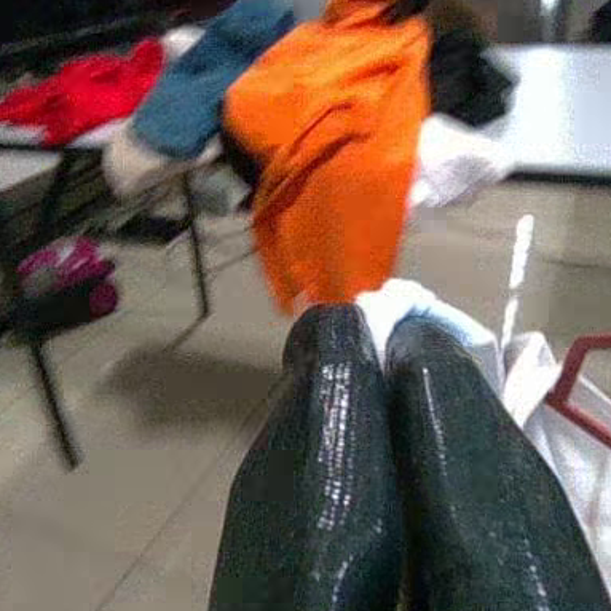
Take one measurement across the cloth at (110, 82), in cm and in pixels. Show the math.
True span: about 23.5 cm
Edges: (21, 124), (163, 58)
Span in the image = sqrt((163 - 21)^2 + (124 - 58)^2) = 157 px
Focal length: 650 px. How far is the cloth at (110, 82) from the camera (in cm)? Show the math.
Distance = focal length * true span / span in the image = 650 * 23.5 / 157 = 97.3 cm
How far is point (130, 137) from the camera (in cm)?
78.9
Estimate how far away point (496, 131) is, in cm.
79.2
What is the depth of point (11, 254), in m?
1.03
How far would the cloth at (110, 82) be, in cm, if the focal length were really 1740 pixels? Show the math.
Distance = focal length * true span / span in the image = 1740 * 23.5 / 157 = 260.4 cm
